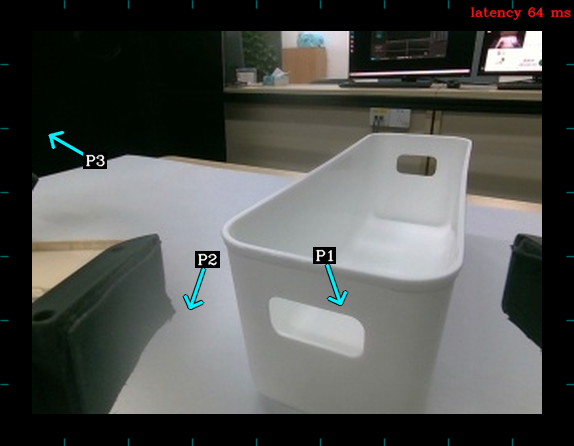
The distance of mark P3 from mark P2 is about 56.8 in.
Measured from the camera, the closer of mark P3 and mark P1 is mark P1.
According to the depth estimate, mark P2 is 10.3 in from the camera.
